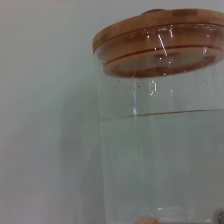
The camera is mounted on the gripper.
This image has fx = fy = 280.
(1) Which is nearer in depth, the point at (13, 145) or the jug at (168, 125)?
Solution: The jug at (168, 125) is nearer the lens.
(2) Which is nearer in depth, the point at (14, 61) or the point at (123, 159)?
Solution: The point at (123, 159) is nearer the lens.
(3) Which is nearer in depth, the point at (14, 75) or the point at (121, 204)?
Solution: The point at (121, 204) is nearer the lens.
